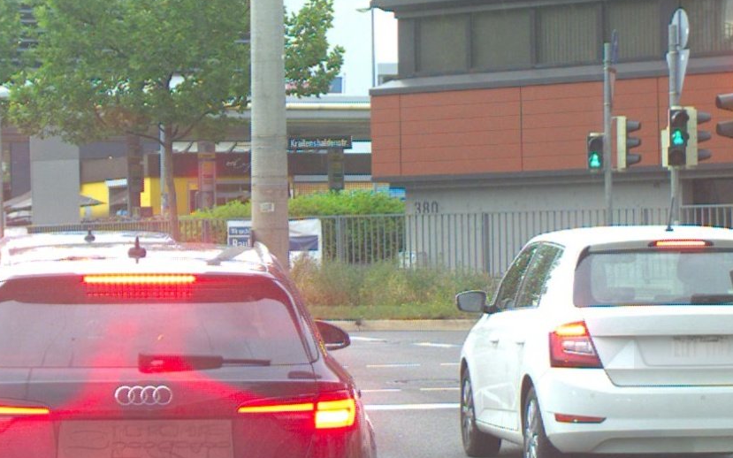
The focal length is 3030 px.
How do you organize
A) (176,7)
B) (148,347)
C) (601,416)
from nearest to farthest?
(148,347) → (601,416) → (176,7)

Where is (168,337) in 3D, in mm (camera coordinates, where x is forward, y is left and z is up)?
(10653, 696, -380)

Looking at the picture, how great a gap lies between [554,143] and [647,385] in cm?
4947

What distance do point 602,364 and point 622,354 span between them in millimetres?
129

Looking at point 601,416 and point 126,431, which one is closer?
point 126,431

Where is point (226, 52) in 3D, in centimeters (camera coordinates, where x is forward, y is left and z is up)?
(5248, 243, 304)

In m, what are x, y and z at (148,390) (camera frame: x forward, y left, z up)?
(10.59, 0.77, -0.56)

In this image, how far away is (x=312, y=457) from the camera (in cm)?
1068

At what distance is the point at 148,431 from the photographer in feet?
34.8

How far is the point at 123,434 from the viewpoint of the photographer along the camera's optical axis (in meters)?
10.6

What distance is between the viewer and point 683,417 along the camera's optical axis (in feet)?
53.0

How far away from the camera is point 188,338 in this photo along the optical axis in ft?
34.9

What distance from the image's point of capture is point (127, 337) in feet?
35.0

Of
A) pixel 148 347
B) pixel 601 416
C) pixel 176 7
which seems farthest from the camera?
pixel 176 7

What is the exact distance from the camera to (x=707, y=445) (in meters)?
16.2

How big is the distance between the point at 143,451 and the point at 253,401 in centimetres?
44

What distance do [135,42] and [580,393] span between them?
36818mm

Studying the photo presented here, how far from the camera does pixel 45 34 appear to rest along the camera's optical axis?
64.0 m

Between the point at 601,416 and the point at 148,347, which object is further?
the point at 601,416

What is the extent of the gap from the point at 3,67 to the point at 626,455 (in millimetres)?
46749

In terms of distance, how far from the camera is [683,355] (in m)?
16.2

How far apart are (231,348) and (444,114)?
187 feet
